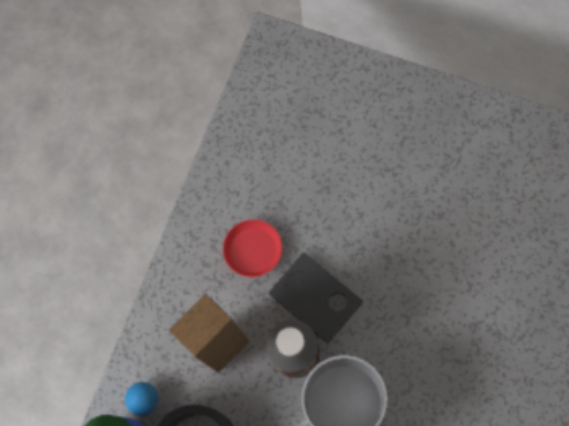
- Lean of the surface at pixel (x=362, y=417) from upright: 90 degrees
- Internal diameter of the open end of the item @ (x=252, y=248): 2.8 inches
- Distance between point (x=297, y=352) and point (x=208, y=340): 4.3 inches
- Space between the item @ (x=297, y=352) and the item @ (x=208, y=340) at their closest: 1.2 inches
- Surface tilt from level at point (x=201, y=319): 0 degrees
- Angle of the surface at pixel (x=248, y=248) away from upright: 90 degrees
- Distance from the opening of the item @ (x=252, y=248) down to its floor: 0.5 inches
